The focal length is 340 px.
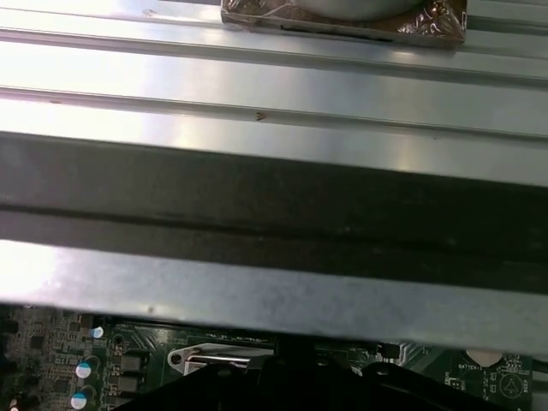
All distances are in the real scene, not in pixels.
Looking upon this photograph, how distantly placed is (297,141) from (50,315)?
174mm

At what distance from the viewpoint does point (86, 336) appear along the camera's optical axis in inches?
7.03

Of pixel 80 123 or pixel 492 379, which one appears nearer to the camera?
pixel 492 379

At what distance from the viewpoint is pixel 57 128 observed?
0.706 ft

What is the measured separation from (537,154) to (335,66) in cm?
14.6

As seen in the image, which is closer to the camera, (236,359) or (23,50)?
(236,359)

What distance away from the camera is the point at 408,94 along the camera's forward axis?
22.6 cm

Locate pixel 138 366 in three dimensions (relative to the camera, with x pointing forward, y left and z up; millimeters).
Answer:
(172, 68, -80)

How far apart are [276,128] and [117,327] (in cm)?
15.0

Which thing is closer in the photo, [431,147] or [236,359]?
[236,359]

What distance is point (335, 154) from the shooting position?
0.725 ft

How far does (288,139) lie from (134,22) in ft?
0.43

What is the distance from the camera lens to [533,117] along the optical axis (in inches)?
8.91

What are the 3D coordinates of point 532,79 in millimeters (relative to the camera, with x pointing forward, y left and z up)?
(228, -177, 89)

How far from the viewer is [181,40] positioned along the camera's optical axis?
0.738ft

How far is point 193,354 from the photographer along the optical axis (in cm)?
17.6

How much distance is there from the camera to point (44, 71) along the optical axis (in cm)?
21.9
